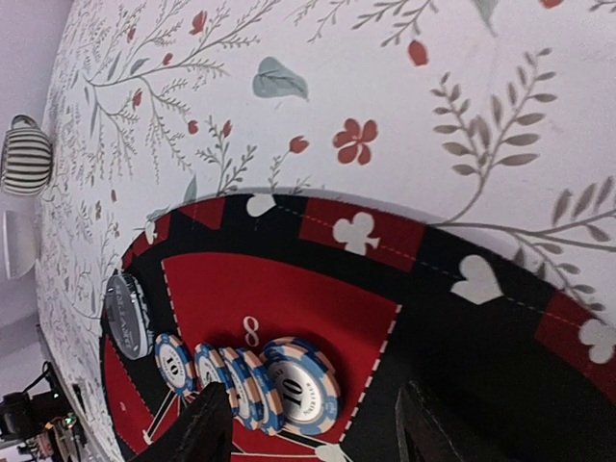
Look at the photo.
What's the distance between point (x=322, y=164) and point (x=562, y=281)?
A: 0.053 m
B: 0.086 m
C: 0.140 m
B
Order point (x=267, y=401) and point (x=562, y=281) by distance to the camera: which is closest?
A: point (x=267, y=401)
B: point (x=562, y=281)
B
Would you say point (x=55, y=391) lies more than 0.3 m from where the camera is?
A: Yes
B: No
A
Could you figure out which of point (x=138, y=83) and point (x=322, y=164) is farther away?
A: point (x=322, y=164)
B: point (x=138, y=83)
B
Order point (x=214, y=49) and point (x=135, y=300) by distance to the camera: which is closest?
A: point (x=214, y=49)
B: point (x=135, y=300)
A
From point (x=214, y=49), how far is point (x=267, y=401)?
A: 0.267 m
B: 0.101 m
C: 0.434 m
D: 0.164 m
D
